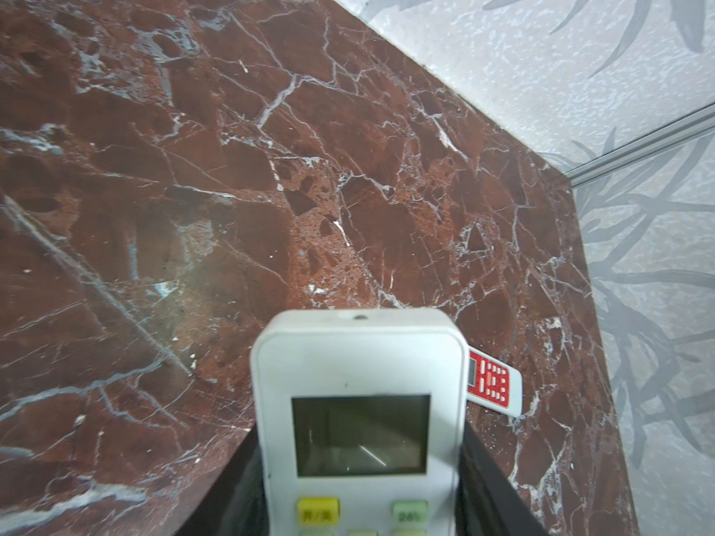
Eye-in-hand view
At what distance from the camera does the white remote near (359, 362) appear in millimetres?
73 millimetres
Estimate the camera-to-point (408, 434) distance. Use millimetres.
78 millimetres
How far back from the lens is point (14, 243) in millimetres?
177 millimetres
